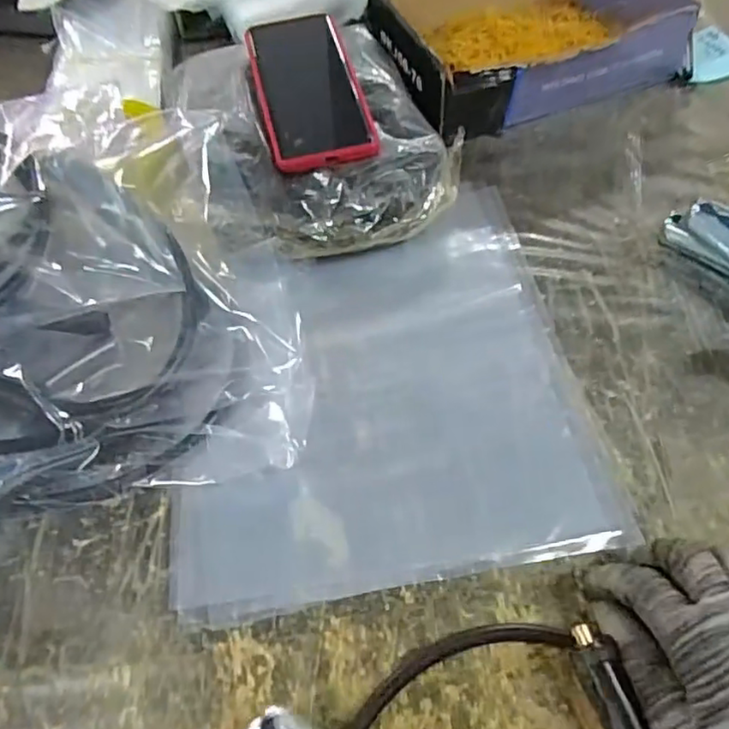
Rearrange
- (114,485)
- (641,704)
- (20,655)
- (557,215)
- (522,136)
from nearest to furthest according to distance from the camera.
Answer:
(641,704) < (20,655) < (114,485) < (557,215) < (522,136)

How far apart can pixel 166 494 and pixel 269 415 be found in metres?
0.079

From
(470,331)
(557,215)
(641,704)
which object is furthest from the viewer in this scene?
(557,215)

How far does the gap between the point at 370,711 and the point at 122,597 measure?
152 millimetres

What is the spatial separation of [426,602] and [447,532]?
42mm

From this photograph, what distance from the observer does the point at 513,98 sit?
53.4 centimetres

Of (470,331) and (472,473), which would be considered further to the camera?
(470,331)

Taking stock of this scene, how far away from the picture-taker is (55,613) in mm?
348

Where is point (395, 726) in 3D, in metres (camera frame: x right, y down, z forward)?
(0.015, 0.181, 0.309)

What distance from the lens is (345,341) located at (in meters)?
0.434

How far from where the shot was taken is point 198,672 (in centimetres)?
32.8

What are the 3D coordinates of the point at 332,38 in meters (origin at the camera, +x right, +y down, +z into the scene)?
(-0.027, -0.273, 0.520)

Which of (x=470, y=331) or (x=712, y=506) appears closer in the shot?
(x=712, y=506)

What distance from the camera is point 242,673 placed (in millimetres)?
326

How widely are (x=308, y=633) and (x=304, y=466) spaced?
0.097 metres

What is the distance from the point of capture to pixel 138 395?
1.287 ft

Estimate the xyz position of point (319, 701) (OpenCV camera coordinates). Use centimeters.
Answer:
(-2.3, 17.2, 31.7)

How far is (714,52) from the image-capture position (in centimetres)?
61.1

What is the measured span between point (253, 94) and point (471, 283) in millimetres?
227

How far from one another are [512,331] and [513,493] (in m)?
0.118

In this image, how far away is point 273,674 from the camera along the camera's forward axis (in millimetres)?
324

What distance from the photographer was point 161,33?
0.628 meters

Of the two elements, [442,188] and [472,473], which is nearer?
[472,473]
